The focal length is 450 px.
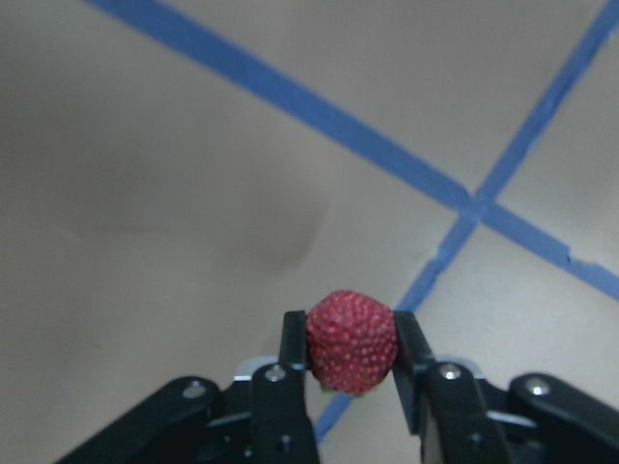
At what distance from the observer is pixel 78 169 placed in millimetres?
147

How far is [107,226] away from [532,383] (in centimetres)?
13.8

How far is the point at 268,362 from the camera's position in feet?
0.425

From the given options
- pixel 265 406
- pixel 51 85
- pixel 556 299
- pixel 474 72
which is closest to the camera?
pixel 265 406

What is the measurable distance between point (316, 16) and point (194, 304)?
0.368 feet

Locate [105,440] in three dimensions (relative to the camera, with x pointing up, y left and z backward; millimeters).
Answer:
(-42, 42, -90)

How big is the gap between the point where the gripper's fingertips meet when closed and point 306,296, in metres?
0.031

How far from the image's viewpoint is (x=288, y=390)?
108 mm

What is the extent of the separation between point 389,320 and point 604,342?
0.152 m

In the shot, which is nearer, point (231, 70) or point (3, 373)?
point (231, 70)

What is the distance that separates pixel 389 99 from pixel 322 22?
0.034m

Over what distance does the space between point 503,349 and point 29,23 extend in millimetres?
225

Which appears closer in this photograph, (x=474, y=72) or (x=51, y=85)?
(x=51, y=85)

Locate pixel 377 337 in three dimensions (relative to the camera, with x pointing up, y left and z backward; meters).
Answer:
(-0.032, -0.018, -0.136)

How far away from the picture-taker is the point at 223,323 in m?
0.181

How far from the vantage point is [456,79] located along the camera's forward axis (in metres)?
0.159

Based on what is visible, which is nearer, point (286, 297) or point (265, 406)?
point (265, 406)

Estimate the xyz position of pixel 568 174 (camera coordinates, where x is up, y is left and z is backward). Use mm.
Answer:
(23, -102, -184)

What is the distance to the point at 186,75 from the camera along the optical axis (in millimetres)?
142

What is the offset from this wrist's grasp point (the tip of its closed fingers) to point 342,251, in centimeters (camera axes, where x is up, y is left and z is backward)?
(3.0, 0.2, -1.9)

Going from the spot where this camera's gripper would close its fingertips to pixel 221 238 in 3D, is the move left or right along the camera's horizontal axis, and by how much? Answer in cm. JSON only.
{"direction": "left", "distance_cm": 4.7}

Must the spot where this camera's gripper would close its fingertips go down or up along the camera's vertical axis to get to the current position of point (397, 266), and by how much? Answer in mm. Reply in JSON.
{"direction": "up", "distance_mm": 24}

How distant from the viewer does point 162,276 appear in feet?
0.551

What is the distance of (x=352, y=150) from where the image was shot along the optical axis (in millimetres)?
162

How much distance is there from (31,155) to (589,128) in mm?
201

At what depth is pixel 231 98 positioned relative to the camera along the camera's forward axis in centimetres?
14.7

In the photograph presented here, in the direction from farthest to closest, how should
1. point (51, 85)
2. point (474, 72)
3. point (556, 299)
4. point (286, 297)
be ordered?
point (556, 299)
point (286, 297)
point (474, 72)
point (51, 85)
